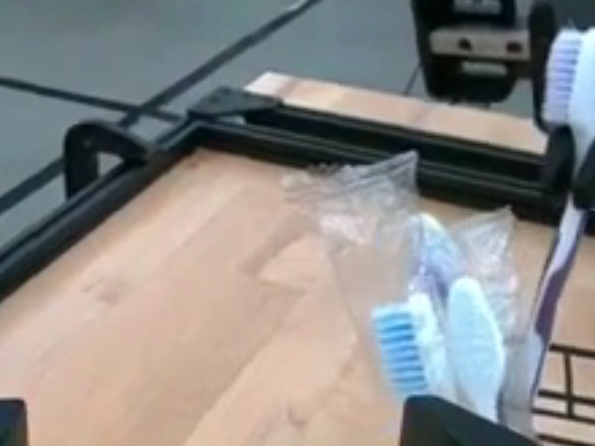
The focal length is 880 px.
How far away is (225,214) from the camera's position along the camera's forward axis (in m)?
0.623

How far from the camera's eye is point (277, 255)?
0.581m

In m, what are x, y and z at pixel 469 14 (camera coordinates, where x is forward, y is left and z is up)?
(0.380, -0.067, 0.084)

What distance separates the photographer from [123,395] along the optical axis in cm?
45.0

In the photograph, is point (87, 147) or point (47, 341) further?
point (87, 147)

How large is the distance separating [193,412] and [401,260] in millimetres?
260

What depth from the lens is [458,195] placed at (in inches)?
25.74

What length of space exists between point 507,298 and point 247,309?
30.5cm

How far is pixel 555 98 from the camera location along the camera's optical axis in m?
0.301

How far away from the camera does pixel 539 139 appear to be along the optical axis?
0.741 metres

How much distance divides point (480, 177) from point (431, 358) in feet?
1.508

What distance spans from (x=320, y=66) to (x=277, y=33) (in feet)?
1.214

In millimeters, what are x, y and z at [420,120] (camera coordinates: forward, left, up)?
(769, -98, 85)

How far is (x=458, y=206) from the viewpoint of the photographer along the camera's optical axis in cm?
65.3

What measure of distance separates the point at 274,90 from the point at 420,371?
2.102ft

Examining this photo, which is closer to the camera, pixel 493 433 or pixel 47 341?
pixel 493 433

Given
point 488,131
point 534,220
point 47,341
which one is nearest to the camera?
point 47,341

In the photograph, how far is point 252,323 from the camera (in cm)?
51.6

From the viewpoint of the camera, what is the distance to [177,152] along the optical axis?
68.4 centimetres

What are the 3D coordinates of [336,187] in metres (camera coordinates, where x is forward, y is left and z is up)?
(0.209, -0.008, 0.008)

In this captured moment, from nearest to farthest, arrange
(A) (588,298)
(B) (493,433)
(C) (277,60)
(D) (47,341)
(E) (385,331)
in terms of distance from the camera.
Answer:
(B) (493,433)
(E) (385,331)
(D) (47,341)
(A) (588,298)
(C) (277,60)

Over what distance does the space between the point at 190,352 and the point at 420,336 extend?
291 millimetres
